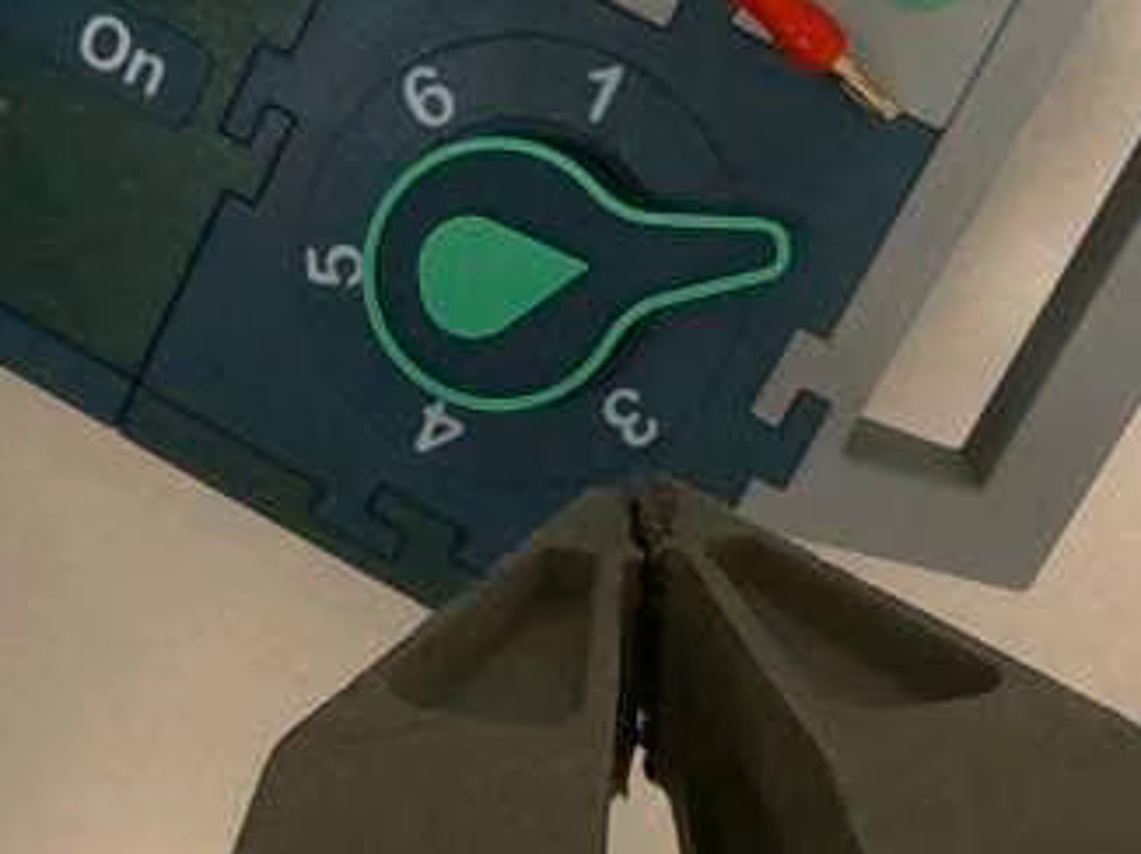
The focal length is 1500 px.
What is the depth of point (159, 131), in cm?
24.6
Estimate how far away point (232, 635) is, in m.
0.34
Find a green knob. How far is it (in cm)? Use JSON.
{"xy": [516, 274], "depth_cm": 21.8}
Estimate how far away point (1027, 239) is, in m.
0.31
